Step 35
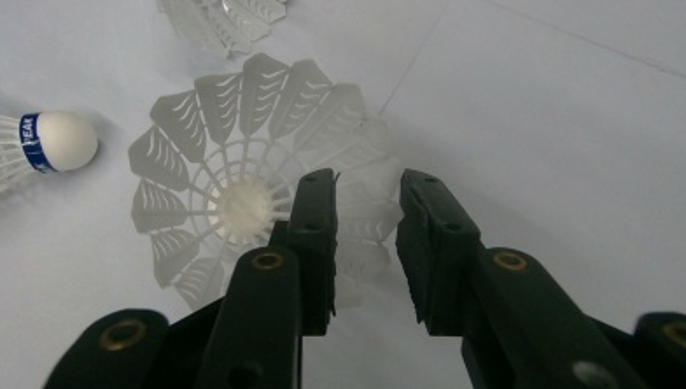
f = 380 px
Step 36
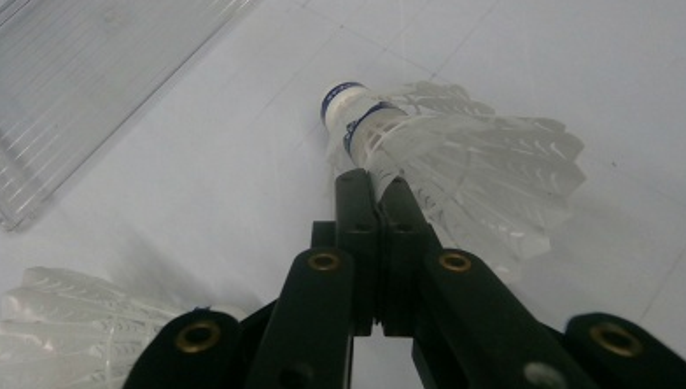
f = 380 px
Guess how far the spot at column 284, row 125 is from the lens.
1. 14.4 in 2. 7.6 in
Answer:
2.
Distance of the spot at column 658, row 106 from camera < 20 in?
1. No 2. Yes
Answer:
2.
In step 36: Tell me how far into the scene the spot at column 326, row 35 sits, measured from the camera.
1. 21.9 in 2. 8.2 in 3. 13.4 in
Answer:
2.
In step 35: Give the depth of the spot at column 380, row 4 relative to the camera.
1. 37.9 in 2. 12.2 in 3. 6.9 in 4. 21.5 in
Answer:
3.
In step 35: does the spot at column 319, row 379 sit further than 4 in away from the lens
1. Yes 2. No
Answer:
1.
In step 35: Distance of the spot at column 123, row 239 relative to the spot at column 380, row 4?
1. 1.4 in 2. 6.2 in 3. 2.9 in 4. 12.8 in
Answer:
2.
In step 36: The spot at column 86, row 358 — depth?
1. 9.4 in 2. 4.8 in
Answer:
2.
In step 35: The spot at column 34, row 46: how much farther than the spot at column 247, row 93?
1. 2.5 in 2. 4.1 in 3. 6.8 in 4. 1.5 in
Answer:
1.
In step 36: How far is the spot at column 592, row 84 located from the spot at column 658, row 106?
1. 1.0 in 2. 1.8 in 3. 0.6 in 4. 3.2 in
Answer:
1.
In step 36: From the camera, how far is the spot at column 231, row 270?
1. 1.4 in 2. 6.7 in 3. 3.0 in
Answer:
2.
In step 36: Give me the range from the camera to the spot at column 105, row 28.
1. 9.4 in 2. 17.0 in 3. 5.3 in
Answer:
1.
